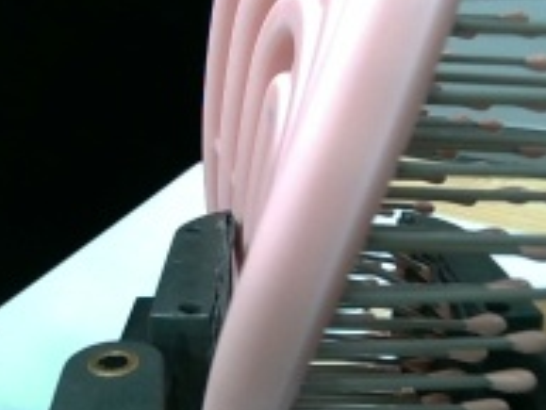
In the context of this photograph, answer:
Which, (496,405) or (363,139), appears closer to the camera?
(363,139)

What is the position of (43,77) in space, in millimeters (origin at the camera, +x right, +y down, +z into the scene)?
(-501, -278, 1343)

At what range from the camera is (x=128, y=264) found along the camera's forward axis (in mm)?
551

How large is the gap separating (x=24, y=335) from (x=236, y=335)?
1.649 feet

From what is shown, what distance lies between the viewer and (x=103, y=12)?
56.55 inches

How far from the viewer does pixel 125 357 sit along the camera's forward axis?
0.234 ft

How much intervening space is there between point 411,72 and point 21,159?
55.19 inches

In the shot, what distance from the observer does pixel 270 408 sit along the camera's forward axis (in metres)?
0.060

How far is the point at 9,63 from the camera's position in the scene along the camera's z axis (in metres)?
1.276

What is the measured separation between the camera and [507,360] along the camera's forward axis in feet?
0.248

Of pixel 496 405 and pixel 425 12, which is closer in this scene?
pixel 425 12

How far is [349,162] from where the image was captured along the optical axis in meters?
0.052

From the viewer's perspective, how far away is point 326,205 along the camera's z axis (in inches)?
2.09

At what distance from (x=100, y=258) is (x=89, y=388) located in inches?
20.88

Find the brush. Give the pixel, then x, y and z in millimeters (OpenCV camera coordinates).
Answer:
(306, 171), at (3, -3, 53)

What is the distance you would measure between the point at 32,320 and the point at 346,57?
529 mm

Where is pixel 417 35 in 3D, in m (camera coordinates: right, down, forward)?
(0.012, -0.014, 0.050)
